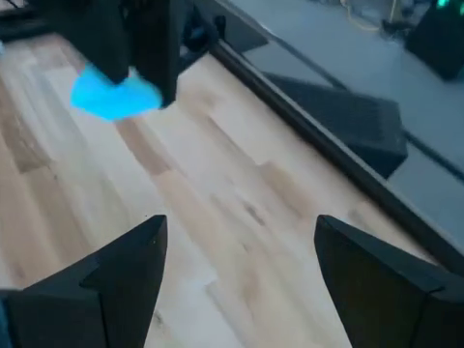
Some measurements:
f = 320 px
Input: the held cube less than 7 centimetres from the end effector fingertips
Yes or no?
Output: No.
